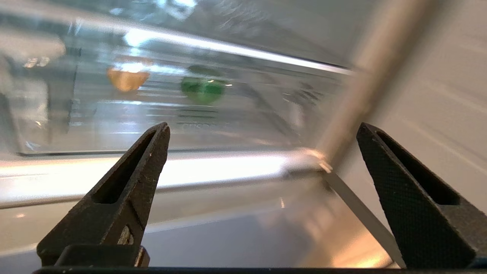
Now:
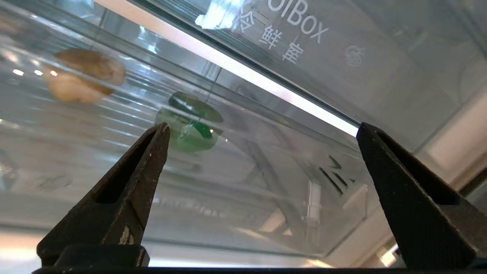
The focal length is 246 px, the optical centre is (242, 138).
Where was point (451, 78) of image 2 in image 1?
[333, 22]
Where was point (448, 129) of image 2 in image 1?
[346, 49]
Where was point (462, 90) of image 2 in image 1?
[344, 25]
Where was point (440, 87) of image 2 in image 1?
[329, 28]
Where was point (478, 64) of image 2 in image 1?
[346, 9]
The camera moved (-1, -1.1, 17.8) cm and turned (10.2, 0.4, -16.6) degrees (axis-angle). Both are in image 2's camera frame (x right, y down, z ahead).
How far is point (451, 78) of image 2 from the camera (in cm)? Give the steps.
Match in image 1: (333, 22)
Lens distortion: small
Corrected for the turn = (333, 22) rotated by (-10.2, -0.4, 16.6) degrees = (348, 100)
Parallax in x = 348 - 451 = -103 px
Pixels from centre = 348 - 242 = 106 px
Depth = (focal length * move right - pixels from centre * move ahead) / parallax = (246 * (-1) - 106 * 17.8) / (-103) = (-246 - 1886.8) / (-103) = -2132.8 / (-103) = 20.7 cm
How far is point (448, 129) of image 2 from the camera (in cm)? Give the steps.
Match in image 1: (346, 49)
Lens distortion: small
Corrected for the turn = (346, 49) rotated by (-10.2, -0.4, 16.6) degrees = (354, 127)
Parallax in x = 354 - 448 = -94 px
Pixels from centre = 354 - 242 = 112 px
Depth = (focal length * move right - pixels from centre * move ahead) / parallax = (246 * (-1) - 112 * 17.8) / (-94) = (-246 - 1993.6) / (-94) = -2239.6 / (-94) = 23.8 cm
